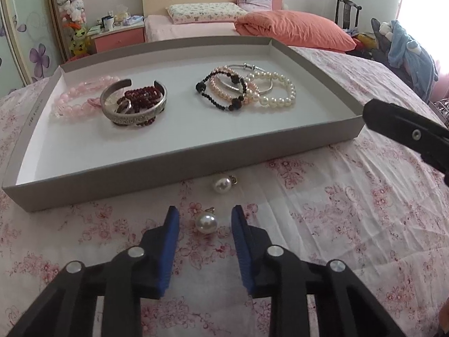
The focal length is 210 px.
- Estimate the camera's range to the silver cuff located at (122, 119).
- About 6.6 inches from the camera.
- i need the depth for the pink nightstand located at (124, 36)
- Around 56.4 inches.
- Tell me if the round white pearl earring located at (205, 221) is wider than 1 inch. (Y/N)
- N
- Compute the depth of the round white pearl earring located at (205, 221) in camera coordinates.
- The depth is 4.7 inches.
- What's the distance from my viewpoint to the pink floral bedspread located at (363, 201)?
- Maybe 5.4 inches.
